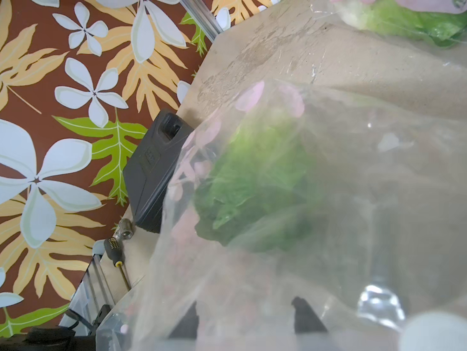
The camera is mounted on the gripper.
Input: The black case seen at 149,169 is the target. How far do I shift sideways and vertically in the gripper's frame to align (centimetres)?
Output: The alignment correction needed for the black case seen at 149,169 in gripper coordinates is 19.0 centimetres left and 6.4 centimetres down.
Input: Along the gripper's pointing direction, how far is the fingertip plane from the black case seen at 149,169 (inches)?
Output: Only counting the approach direction, the black case seen at 149,169 is forward of the fingertip plane by 12.9 inches.
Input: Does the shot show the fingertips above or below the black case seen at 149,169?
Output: The fingertips appear below the black case seen at 149,169 in the shot.
